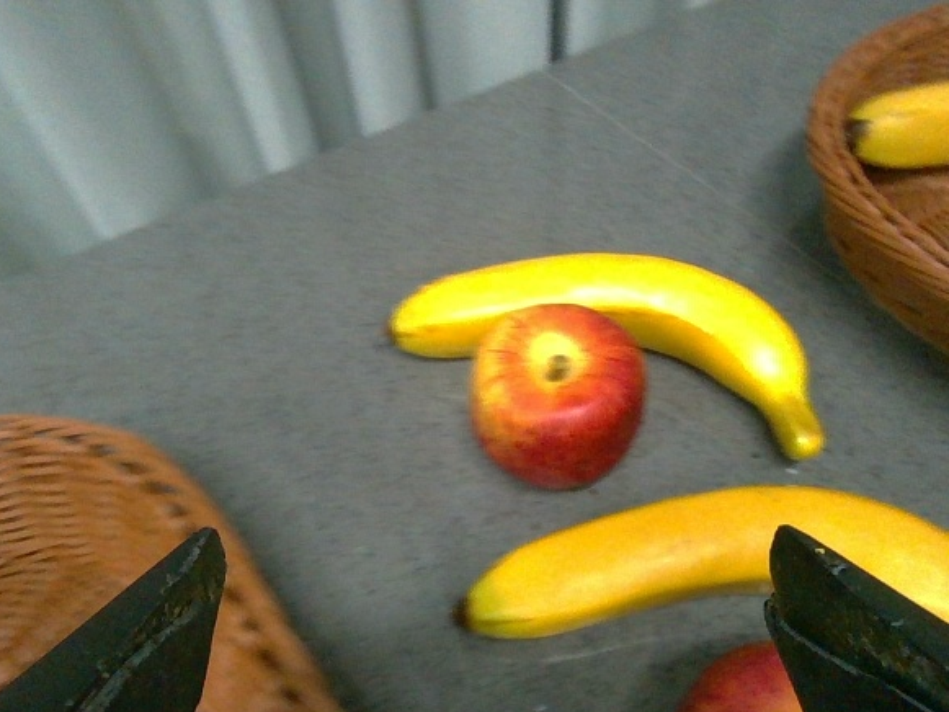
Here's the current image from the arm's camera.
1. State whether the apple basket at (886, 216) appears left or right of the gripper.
right
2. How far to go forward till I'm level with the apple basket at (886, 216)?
0.191 metres
